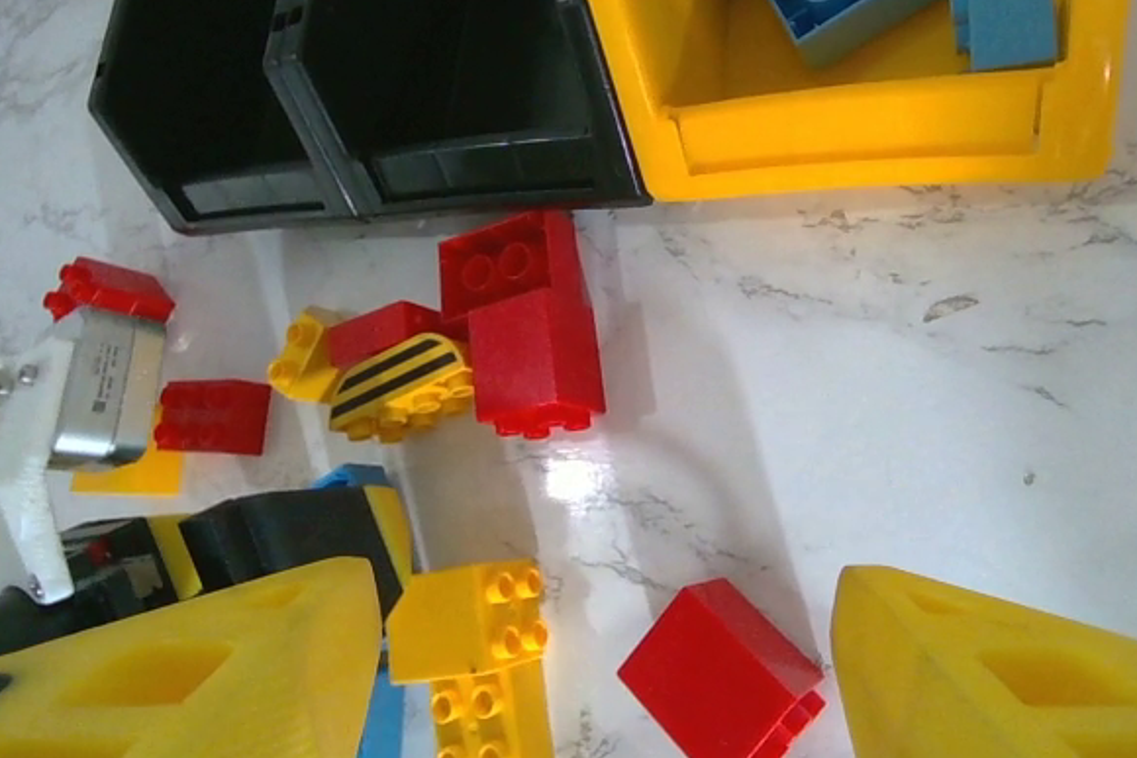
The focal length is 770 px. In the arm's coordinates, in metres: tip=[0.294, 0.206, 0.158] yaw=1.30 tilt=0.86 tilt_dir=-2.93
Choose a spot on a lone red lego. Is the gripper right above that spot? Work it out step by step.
Lone red lego: pixel (720, 672)
Spot straight below the gripper: (855, 571)
Error right in the picture ≈ -0.030 m
Error up in the picture ≈ -0.024 m
Picture right, in the arm's axes = (cos(yaw), sin(yaw)) = (cos(1.30), sin(1.30)) = (0.267, 0.964)
Picture up, in the arm's axes = (-sin(yaw), cos(yaw)) = (-0.964, 0.267)
Move = error right * picture right + error up * picture up = -0.030 * (0.267, 0.964) + (-0.024) * (-0.964, 0.267) = (0.015, -0.035) m
Goal = tip + move = (0.294, 0.206) + (0.015, -0.035) = (0.309, 0.171) m
Distance to move = sqrt(0.015^2 + (-0.035)^2) = 0.038 m
Lined up (within 0.02 m)? 0.038 >= 0.02, so no
